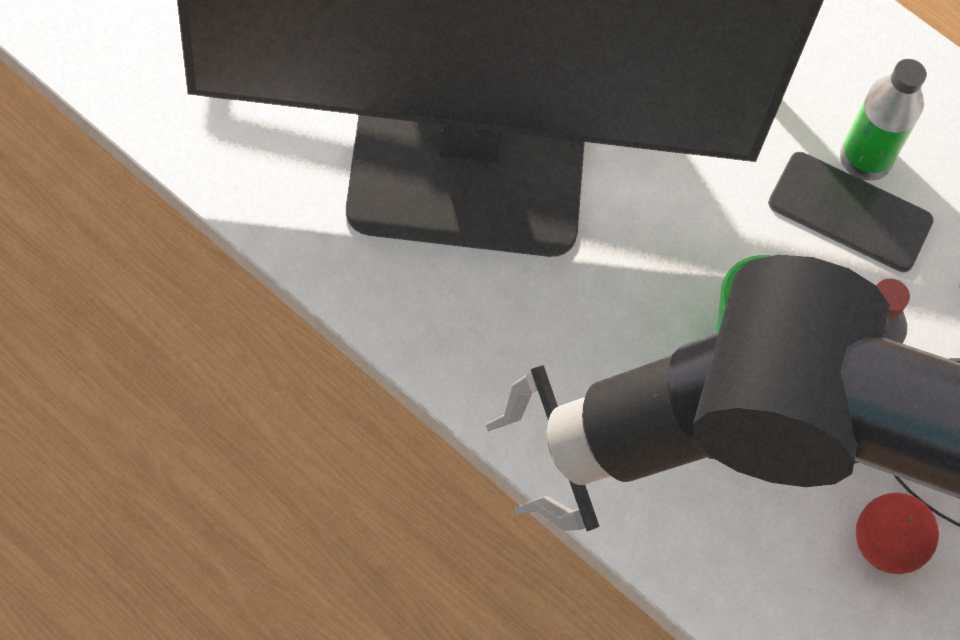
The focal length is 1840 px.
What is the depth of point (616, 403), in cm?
124.4
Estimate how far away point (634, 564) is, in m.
1.608
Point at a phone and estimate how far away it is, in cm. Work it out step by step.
Pixel: (851, 211)
Endpoints: (780, 177), (922, 245)
Size in the image = sqrt((922 - 780)**2 + (245 - 177)**2) = 157 px
Actual size ~ 14.9 cm
Depth = focal length * actual size / size in the image = 1840 * 14.9 / 157 = 174.6 cm
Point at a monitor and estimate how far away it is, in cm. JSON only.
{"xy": [499, 85], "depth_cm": 162.5}
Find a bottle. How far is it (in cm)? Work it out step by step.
Pixel: (884, 121)
Endpoints: (861, 106), (911, 131)
Size in the image = sqrt((911 - 861)**2 + (131 - 106)**2) = 56 px
Actual size ~ 5.2 cm
Depth = focal length * actual size / size in the image = 1840 * 5.2 / 56 = 170.9 cm
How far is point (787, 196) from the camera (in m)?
1.774
